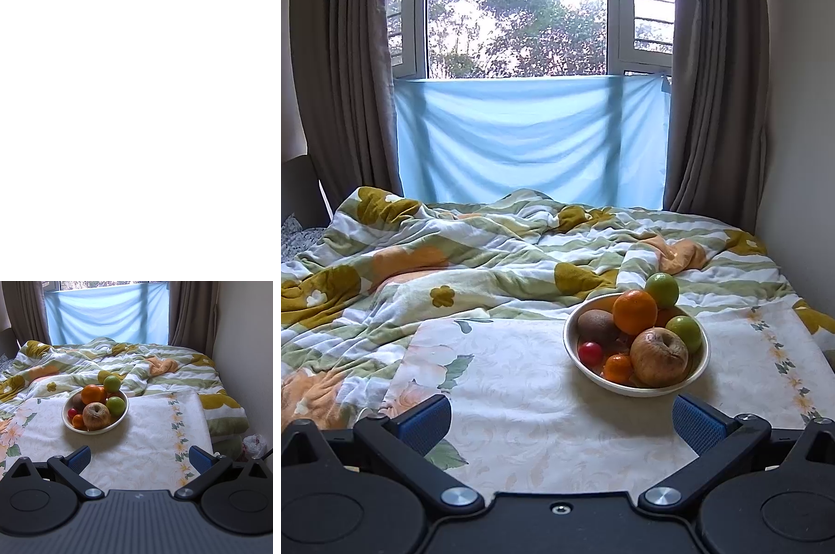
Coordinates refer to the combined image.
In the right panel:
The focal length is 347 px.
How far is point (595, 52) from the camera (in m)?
1.197
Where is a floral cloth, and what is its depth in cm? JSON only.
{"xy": [515, 412], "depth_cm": 38.7}
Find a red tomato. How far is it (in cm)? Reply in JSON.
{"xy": [590, 353], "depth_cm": 42.7}
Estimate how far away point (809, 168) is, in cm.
91.0
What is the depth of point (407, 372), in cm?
42.9
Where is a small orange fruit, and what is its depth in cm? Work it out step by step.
Position in the image: (617, 367)
Endpoints: (613, 381), (623, 353)
Apparent size = √((623 - 613)² + (381 - 353)²) = 30 px
Actual size ≈ 3.5 cm
Distance from the camera = focal length × actual size / apparent size = 347 × 3.5 / 30 = 40.5 cm
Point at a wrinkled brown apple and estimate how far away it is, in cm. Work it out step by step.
Position in the image: (659, 356)
Endpoints: (650, 329), (669, 385)
Apparent size = √((669 - 650)² + (385 - 329)²) = 59 px
Actual size ≈ 6.9 cm
Distance from the camera = focal length × actual size / apparent size = 347 × 6.9 / 59 = 40.6 cm
